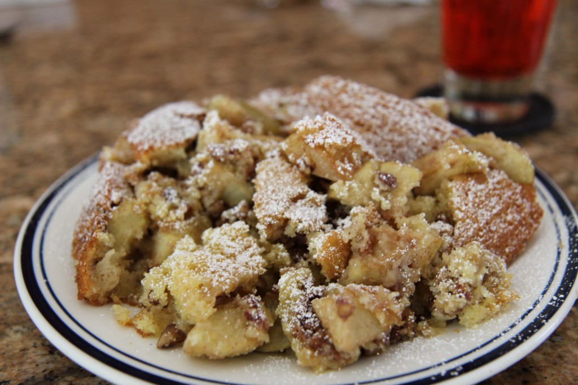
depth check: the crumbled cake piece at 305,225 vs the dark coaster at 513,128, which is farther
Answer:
The dark coaster sits farther back.
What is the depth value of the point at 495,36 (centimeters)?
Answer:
About 45.4 centimeters from the camera.
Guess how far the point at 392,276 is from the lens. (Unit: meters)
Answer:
0.280 meters from the camera.
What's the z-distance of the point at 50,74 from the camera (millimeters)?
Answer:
Maybe 646 millimeters.
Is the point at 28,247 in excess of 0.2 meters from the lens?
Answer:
yep
